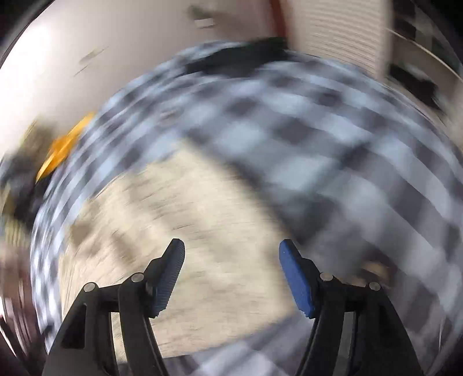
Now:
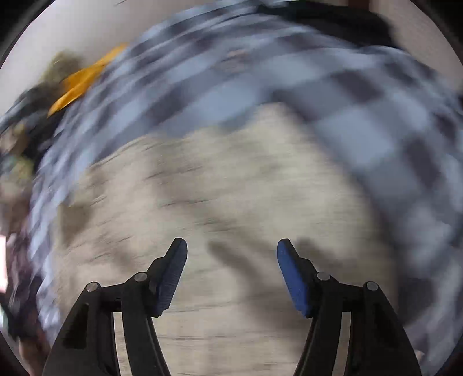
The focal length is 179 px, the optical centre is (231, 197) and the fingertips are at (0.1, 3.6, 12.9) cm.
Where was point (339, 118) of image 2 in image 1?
[226, 139]
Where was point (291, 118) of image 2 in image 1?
[191, 144]
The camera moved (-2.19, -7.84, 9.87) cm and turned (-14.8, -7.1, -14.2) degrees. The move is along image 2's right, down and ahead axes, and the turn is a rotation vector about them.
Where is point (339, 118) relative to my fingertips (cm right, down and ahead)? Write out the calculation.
Same point in image 1: (226, 139)
Lens distortion: too large to triangulate
Estimated depth ≈ 17.4 cm
Right of the camera ≈ 13.3 cm
Down from the camera ≈ -9.7 cm
From the fingertips = (right, down, depth) - fingertips = (13.3, -9.7, 17.4) - (0.1, 3.6, 12.9) = (13.2, -13.3, 4.5) cm
Would the fingertips close on that exact spot? no
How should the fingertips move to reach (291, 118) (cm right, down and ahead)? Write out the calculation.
Same point in image 1: (191, 144)
Lens distortion: too large to triangulate
Estimated depth ≈ 18.0 cm
Right of the camera ≈ 6.8 cm
Down from the camera ≈ -8.9 cm
From the fingertips = (right, down, depth) - fingertips = (6.8, -8.9, 18.0) - (0.1, 3.6, 12.9) = (6.7, -12.5, 5.1) cm
Would the fingertips close on that exact spot? no
